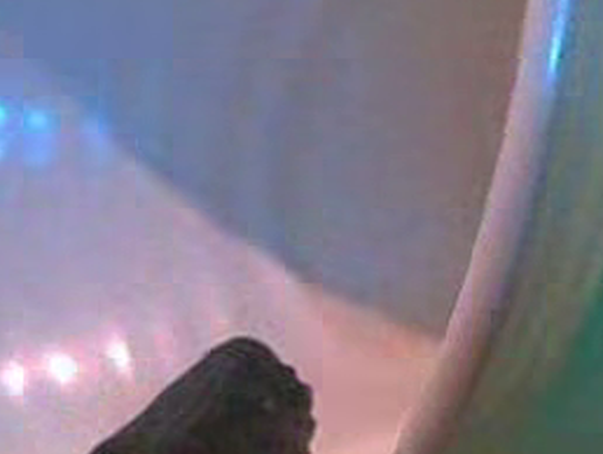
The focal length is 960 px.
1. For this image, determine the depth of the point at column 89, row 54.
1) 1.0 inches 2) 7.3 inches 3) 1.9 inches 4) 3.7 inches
2) 7.3 inches
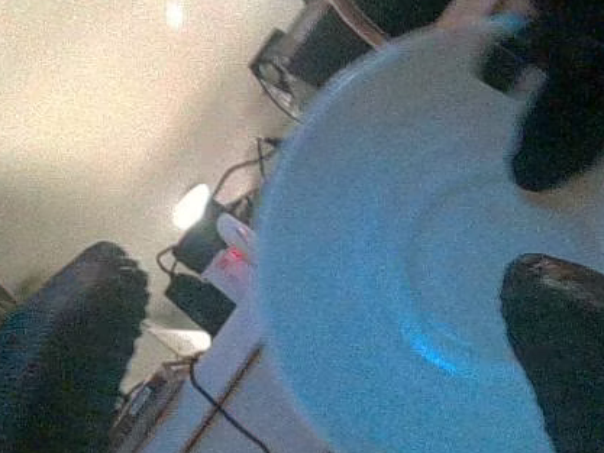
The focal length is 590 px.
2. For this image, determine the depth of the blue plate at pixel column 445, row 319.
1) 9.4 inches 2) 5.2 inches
1) 9.4 inches
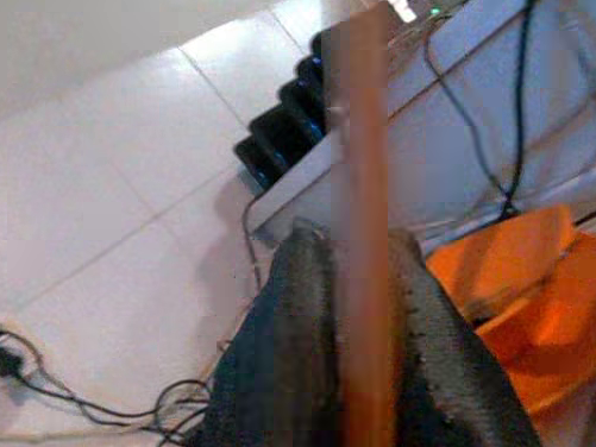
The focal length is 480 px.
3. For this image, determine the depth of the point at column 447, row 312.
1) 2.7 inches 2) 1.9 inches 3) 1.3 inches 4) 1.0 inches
1) 2.7 inches
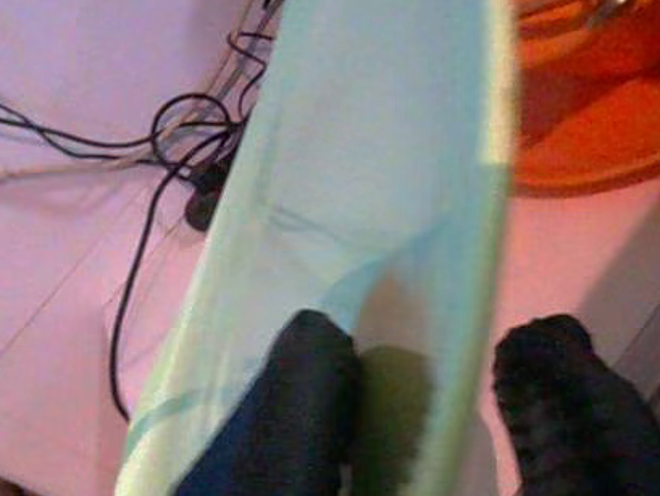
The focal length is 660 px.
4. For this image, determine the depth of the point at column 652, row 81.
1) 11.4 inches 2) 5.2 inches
1) 11.4 inches
